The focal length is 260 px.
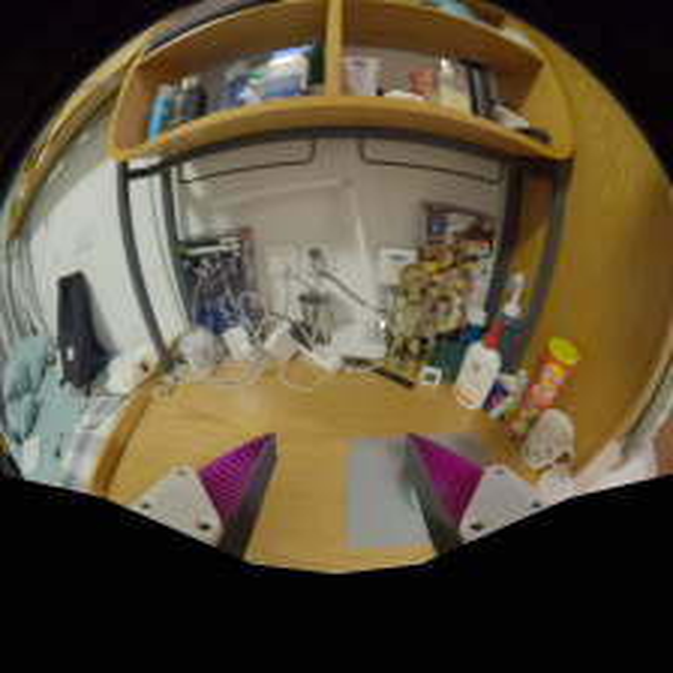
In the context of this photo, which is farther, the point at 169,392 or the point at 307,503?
the point at 169,392

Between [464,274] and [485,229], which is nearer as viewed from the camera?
[485,229]

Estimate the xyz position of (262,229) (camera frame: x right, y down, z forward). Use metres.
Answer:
(-0.186, -0.266, 0.606)

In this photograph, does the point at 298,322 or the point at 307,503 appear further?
the point at 298,322

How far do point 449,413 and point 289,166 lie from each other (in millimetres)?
652

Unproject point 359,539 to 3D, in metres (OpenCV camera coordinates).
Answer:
(0.032, 0.298, 0.296)

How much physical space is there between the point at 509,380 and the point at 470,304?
0.716 feet

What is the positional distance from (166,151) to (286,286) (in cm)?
47.3

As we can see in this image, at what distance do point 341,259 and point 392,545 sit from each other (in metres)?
0.62

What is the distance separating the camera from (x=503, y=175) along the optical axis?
1.556 ft

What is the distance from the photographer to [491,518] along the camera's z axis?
2.38 inches

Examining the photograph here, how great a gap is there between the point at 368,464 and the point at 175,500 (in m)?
0.39

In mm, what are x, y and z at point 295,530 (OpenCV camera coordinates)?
(-62, 292, 310)

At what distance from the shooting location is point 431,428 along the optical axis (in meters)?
0.47

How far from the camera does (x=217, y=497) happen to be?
8.3 cm

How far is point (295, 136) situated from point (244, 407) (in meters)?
0.55

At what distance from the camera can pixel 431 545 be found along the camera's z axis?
274 millimetres

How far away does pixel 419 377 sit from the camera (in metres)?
0.59

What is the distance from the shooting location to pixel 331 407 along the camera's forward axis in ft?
1.71

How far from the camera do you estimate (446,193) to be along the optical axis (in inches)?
20.82

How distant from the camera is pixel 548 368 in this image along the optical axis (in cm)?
33.7
